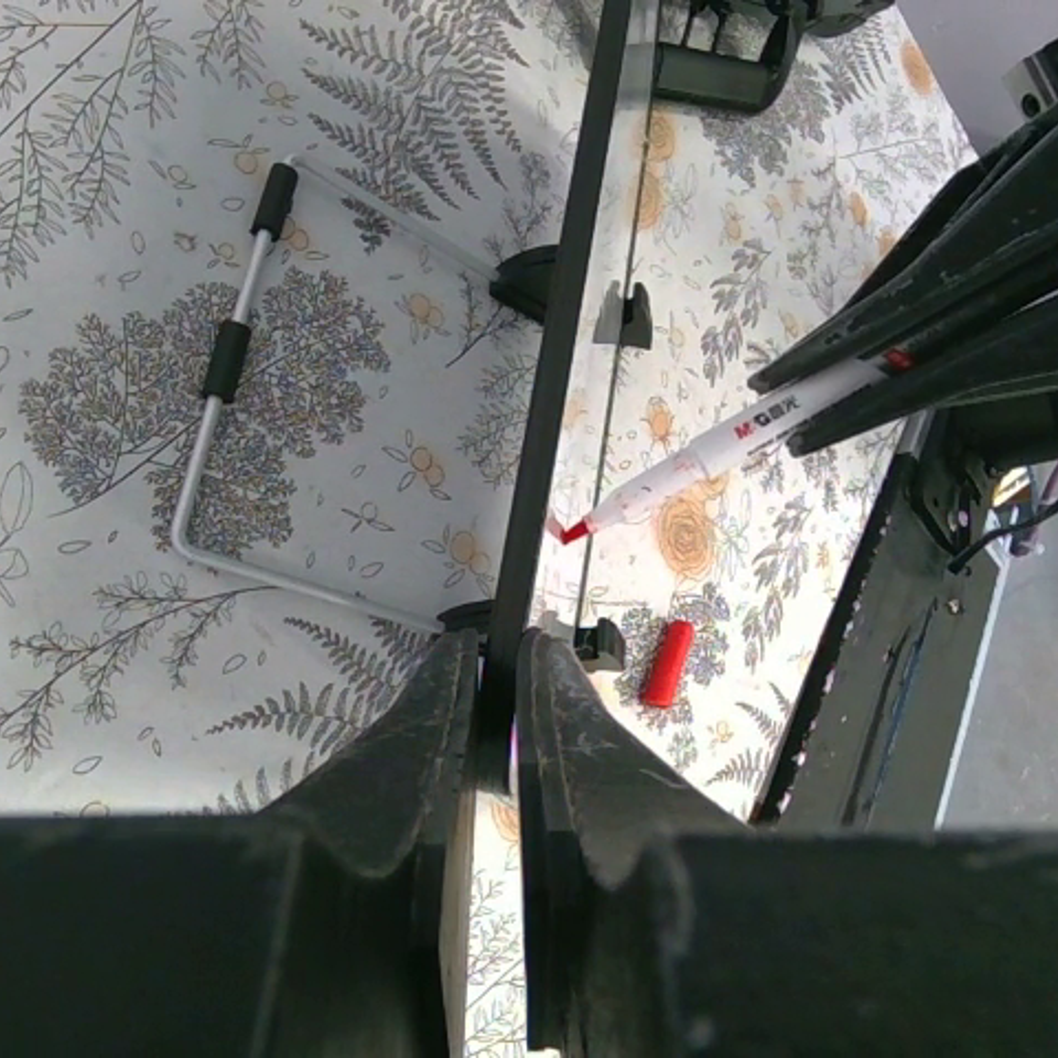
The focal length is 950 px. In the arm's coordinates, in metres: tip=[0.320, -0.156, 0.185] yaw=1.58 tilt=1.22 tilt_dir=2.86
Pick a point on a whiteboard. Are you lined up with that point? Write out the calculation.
Whiteboard: pixel (578, 331)
Going straight down, the gripper lands at: (160, 716)
Error right in the picture ≈ 0.010 m
Error up in the picture ≈ 0.057 m
Picture right, in the arm's axes = (cos(yaw), sin(yaw)) = (cos(1.58), sin(1.58)) = (-0.009, 1.000)
Picture up, in the arm's axes = (-sin(yaw), cos(yaw)) = (-1.000, -0.009)
Move = error right × picture right + error up × picture up = 0.010 × (-0.009, 1.000) + 0.057 × (-1.000, -0.009) = (-0.057, 0.009) m
Goal = tip + move = (0.320, -0.156) + (-0.057, 0.009) = (0.263, -0.147) m
Length of the move = √((-0.057)² + 0.009²) = 0.058 m
Lined up (within 0.02 m)? 0.058 ≥ 0.02, so no
